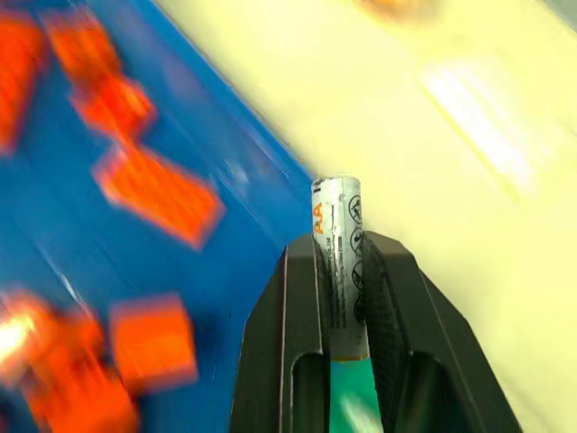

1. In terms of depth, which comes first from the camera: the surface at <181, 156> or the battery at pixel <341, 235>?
the battery at pixel <341, 235>
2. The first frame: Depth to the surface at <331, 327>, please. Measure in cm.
8.2 cm
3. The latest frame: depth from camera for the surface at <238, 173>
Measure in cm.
22.1 cm
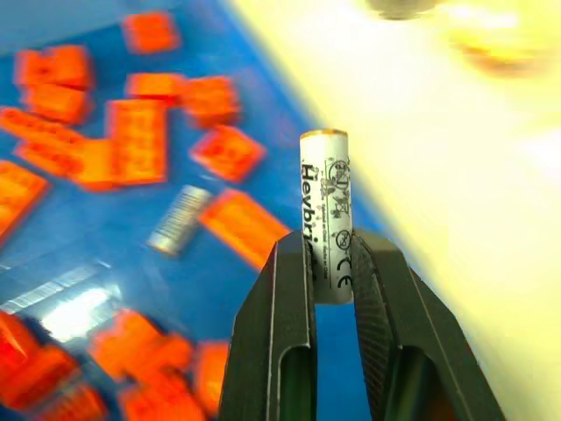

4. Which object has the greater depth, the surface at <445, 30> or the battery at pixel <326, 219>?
the surface at <445, 30>
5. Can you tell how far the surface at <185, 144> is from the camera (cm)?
24.1 cm
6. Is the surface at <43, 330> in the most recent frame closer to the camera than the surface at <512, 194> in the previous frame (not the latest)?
yes
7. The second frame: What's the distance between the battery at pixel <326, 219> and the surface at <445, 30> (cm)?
29.9 cm
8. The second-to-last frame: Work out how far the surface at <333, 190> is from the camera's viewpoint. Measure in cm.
9.0 cm
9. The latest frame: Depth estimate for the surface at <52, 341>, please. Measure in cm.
18.3 cm
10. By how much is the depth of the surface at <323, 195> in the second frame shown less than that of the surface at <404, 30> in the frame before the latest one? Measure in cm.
24.6 cm
